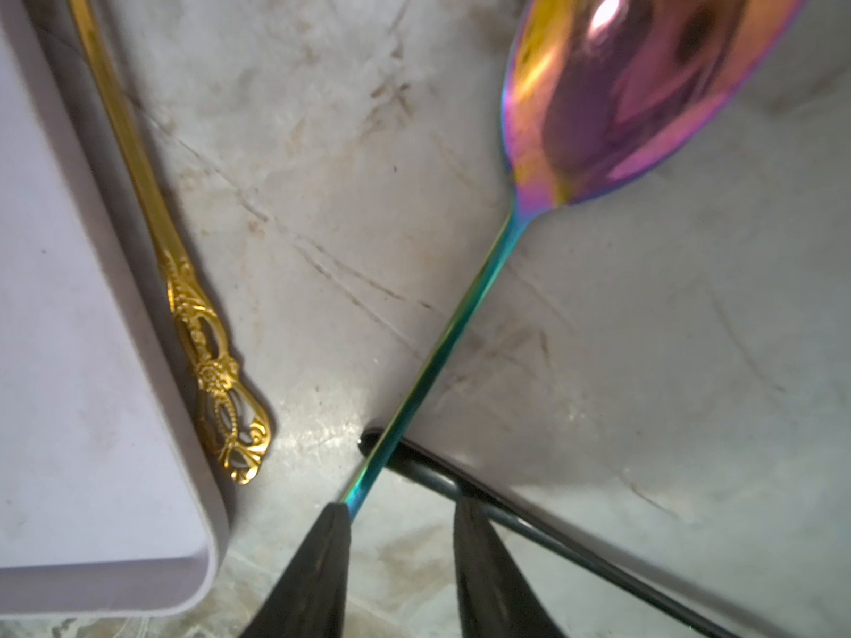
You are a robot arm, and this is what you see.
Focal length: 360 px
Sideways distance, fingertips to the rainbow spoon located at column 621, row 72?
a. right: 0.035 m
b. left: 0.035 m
a.
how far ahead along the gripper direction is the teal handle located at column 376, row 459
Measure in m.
0.013 m
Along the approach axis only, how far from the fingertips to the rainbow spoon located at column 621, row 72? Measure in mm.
6 mm
